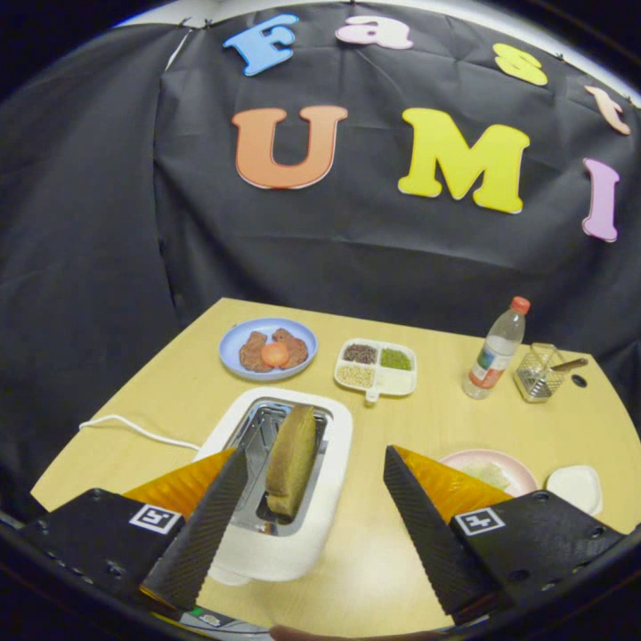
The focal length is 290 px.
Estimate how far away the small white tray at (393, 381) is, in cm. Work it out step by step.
Real span ≈ 16.2 cm
Edge pixels: (335, 365), (416, 379)
Apparent span = √((416 − 335)² + (379 − 365)²) = 82 px
Distance from the camera = focal length × real span ÷ apparent span = 290 × 16.2 ÷ 82 = 57.3 cm
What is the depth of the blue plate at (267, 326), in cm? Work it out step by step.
Real span ≈ 20.3 cm
Edge pixels: (219, 349), (316, 349)
Apparent span = 316 − 219 = 97 px
Distance from the camera = focal length × real span ÷ apparent span = 290 × 20.3 ÷ 97 = 60.7 cm
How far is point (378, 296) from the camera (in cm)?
83.3
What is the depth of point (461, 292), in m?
0.779
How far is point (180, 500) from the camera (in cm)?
7.9
